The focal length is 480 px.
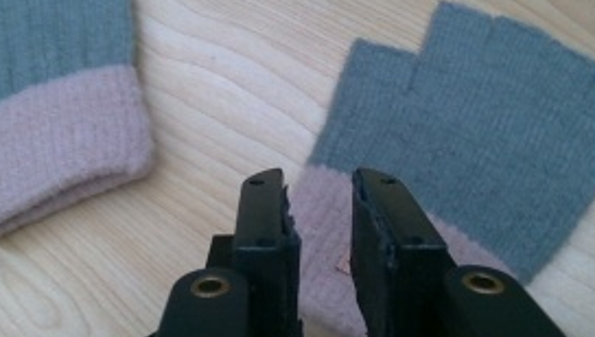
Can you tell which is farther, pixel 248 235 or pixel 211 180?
pixel 211 180

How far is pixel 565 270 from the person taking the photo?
0.182 metres

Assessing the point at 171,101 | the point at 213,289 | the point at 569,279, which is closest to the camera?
the point at 213,289

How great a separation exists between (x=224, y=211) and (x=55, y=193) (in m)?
0.066

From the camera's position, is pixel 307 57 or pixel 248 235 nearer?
pixel 248 235

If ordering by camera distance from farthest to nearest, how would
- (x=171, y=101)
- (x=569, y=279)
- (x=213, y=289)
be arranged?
(x=171, y=101) > (x=569, y=279) > (x=213, y=289)

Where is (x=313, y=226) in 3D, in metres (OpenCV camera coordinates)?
(0.006, 0.023, 0.184)

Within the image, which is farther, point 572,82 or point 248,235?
point 572,82

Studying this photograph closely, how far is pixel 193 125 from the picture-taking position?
0.202 meters

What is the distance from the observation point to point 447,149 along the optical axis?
19.4 centimetres

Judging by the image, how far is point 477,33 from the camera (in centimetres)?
21.6

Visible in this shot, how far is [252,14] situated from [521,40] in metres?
0.121

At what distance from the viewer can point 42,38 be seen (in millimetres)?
209

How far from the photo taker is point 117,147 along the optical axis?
0.191 metres

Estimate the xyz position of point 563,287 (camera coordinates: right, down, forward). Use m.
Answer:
(0.099, 0.044, 0.179)

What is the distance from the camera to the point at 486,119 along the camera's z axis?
0.653ft

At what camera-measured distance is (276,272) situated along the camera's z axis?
7.6 centimetres

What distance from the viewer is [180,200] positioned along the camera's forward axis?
18.9 centimetres

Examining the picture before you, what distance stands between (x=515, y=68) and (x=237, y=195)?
0.429ft

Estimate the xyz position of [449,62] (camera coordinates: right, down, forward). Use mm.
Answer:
(66, -46, 210)

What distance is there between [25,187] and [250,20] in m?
0.121

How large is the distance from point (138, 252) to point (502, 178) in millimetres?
145

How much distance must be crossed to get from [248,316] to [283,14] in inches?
7.22
